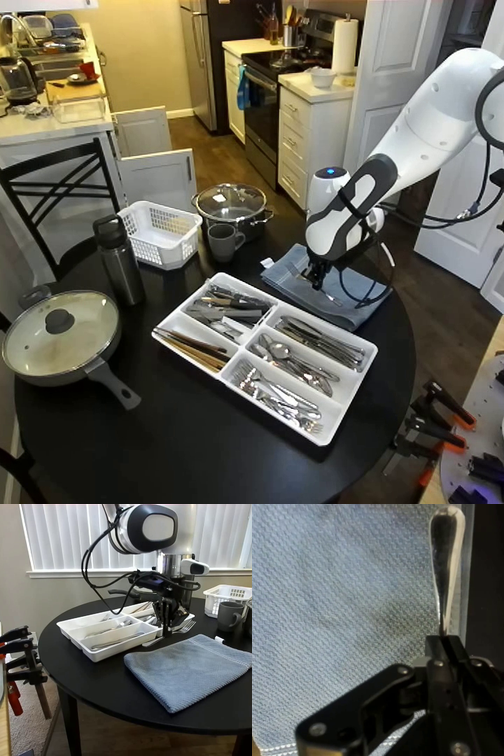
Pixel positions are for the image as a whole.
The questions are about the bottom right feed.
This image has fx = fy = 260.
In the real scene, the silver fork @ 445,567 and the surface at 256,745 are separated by 26.1 cm, point to point.
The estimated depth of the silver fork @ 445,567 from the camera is 15.1 cm.
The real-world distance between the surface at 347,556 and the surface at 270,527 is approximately 6.1 cm.
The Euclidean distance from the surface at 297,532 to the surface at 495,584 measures 16.5 cm.
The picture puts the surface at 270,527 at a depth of 20.1 cm.
